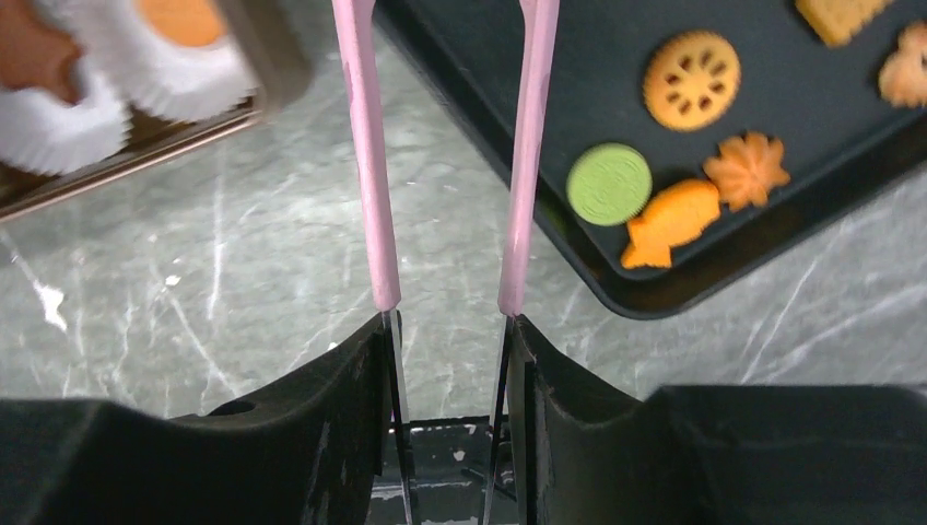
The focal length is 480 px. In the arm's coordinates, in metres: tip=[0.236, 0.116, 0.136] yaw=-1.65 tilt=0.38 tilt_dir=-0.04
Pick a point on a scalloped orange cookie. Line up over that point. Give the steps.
Scalloped orange cookie: at (693, 71)
Spot straight below the gripper: (466, 183)
Gap right in the image ≈ 0.111 m
Gap up in the image ≈ 0.060 m
Image right, in the arm's axes = (cos(yaw), sin(yaw)) = (cos(-1.65), sin(-1.65)) = (-0.079, -0.997)
Image up, in the arm's axes = (-sin(yaw), cos(yaw)) = (0.997, -0.079)
Move = gap right * image right + gap up * image up = 0.111 * (-0.079, -0.997) + 0.060 * (0.997, -0.079) = (0.051, -0.115) m
Goal = tip + move = (0.236, 0.116) + (0.051, -0.115) = (0.287, 0.001) m
Distance to move = sqrt(0.051^2 + (-0.115)^2) = 0.126 m
Lined up to begin with (within 0.02 m)? 0.126 >= 0.02, so no
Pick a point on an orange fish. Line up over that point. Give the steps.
Orange fish: at (683, 208)
Spot straight below the gripper: (466, 183)
Gap right in the image ≈ 0.116 m
Gap up in the image ≈ -0.007 m
Image right, in the arm's axes = (cos(yaw), sin(yaw)) = (cos(-1.65), sin(-1.65)) = (-0.079, -0.997)
Image up, in the arm's axes = (-sin(yaw), cos(yaw)) = (0.997, -0.079)
Move = gap right * image right + gap up * image up = 0.116 * (-0.079, -0.997) + (-0.007) * (0.997, -0.079) = (-0.016, -0.115) m
Goal = tip + move = (0.236, 0.116) + (-0.016, -0.115) = (0.220, 0.001) m
Distance to move = sqrt((-0.016)^2 + (-0.115)^2) = 0.116 m
Lined up to begin with (within 0.02 m)? 0.116 >= 0.02, so no
